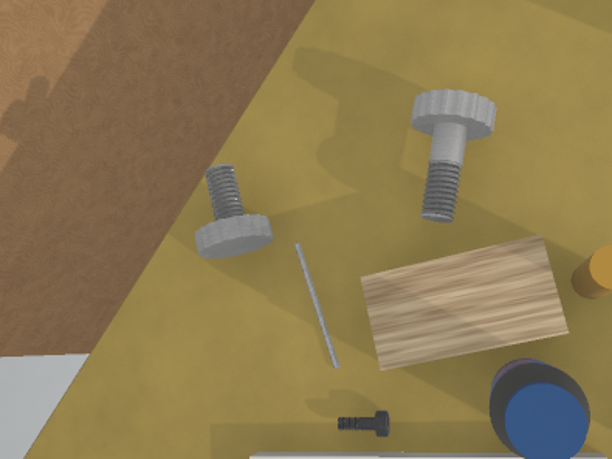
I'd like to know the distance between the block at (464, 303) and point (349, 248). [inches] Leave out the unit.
3.5
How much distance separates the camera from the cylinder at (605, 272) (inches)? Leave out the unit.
11.3
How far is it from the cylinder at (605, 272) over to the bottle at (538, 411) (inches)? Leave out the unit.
3.4
